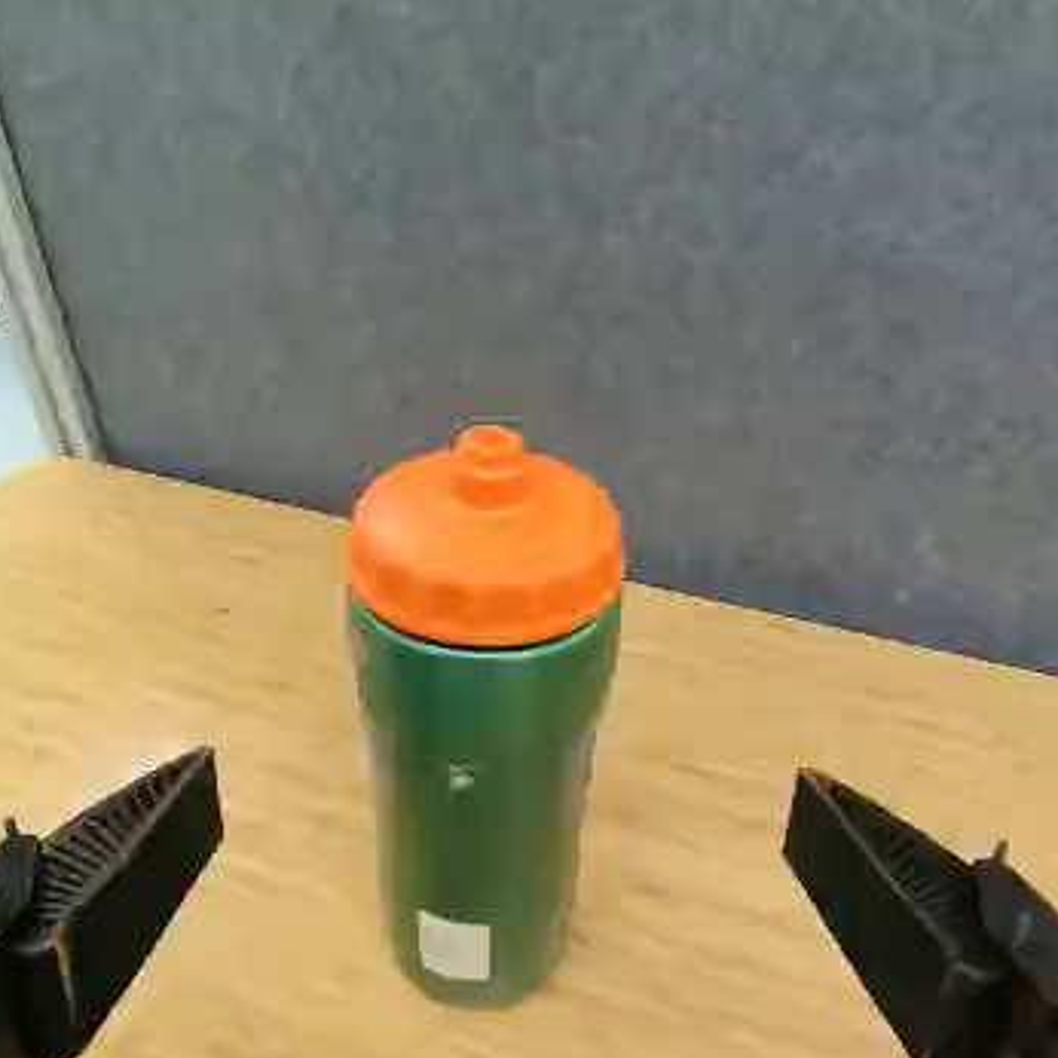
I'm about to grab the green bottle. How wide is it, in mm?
~61 millimetres
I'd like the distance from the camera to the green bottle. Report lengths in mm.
~163 millimetres
